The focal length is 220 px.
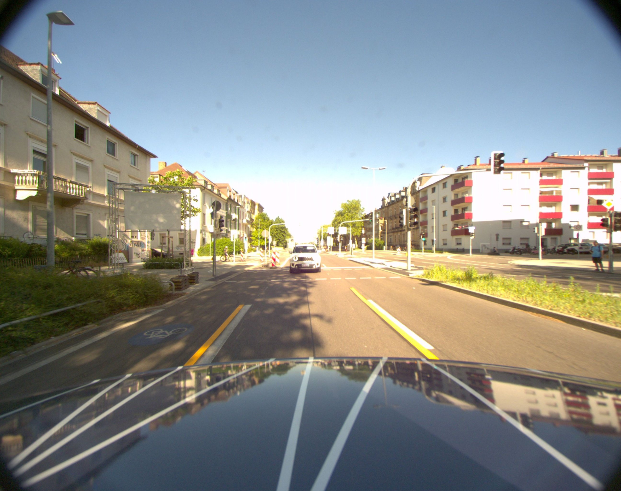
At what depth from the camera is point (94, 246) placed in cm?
1601

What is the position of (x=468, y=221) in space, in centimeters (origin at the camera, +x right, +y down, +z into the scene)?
(2726, -460, 3796)

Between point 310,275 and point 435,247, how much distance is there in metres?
41.6

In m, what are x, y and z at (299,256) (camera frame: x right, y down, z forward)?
(-0.69, 0.50, 12.37)

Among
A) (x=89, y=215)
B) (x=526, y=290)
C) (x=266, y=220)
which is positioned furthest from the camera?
(x=266, y=220)

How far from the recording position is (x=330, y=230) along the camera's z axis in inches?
2554

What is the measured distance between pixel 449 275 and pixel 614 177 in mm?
54006

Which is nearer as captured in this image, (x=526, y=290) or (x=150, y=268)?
(x=526, y=290)

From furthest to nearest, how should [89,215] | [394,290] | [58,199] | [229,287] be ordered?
[89,215]
[58,199]
[229,287]
[394,290]

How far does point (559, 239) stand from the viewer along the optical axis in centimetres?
3651

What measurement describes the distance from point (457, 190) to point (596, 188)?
22281mm

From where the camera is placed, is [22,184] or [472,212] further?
[472,212]

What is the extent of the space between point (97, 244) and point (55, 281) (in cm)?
1447

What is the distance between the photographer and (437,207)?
44.6m

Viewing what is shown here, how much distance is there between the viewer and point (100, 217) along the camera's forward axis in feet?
58.7

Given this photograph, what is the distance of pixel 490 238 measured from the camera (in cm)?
3670

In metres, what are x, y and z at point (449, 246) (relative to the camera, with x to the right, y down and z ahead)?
(25.85, -0.30, 41.01)

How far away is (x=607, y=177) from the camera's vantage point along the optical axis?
35910 mm

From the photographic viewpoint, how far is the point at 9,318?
3865mm

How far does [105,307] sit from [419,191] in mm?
56561

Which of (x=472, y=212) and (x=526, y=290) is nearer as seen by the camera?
(x=526, y=290)

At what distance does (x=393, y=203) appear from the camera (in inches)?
2570

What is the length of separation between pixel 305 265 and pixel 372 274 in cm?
386
